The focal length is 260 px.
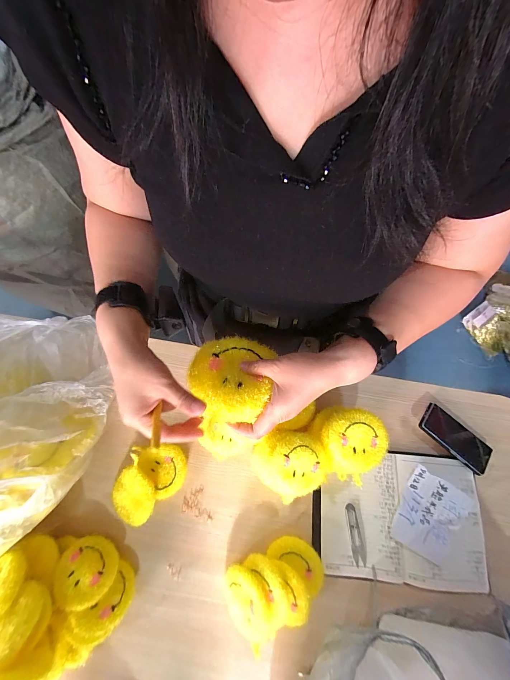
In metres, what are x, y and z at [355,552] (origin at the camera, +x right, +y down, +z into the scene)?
(0.216, 0.459, 0.570)

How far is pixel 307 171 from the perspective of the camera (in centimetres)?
19.7

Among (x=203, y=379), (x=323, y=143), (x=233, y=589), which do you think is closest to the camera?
(x=323, y=143)

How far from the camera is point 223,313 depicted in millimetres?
372

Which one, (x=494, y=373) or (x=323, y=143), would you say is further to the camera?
(x=494, y=373)

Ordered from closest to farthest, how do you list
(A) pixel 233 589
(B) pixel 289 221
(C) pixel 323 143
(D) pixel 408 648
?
(C) pixel 323 143 → (B) pixel 289 221 → (D) pixel 408 648 → (A) pixel 233 589

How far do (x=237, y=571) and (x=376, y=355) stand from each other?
0.53m

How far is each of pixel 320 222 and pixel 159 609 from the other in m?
0.79

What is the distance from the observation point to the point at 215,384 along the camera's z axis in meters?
0.31

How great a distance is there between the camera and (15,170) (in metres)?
0.83

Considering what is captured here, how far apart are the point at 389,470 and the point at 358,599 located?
27.2 cm

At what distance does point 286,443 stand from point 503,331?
1.56 meters

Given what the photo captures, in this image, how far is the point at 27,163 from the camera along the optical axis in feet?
2.75

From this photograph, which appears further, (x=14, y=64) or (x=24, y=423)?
(x=14, y=64)

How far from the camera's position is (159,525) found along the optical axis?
1.975 feet

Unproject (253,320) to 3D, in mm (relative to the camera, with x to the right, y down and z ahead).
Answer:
(-2, -27, 371)

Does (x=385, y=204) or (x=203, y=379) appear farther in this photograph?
(x=203, y=379)

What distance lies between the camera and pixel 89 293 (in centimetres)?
135.7

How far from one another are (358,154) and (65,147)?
1.22 m

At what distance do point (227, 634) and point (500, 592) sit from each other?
0.57 m

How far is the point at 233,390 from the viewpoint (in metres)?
0.30

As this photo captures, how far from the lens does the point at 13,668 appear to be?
40.5 centimetres

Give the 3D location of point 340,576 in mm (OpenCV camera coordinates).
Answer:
(181, 502, 561)
